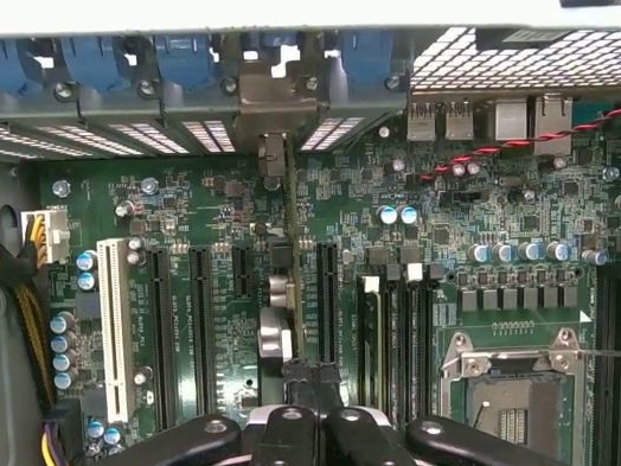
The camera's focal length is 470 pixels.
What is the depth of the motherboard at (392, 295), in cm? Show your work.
Real span: about 27.4 cm
Endpoints: (52, 300), (597, 292)
Apparent span = sqrt((597 - 52)^2 + (300 - 292)^2) = 545 px
Depth = focal length * real span / apparent span = 470 * 27.4 / 545 = 23.6 cm
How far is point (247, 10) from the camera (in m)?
0.074
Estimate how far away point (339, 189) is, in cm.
22.8
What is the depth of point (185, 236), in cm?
22.6
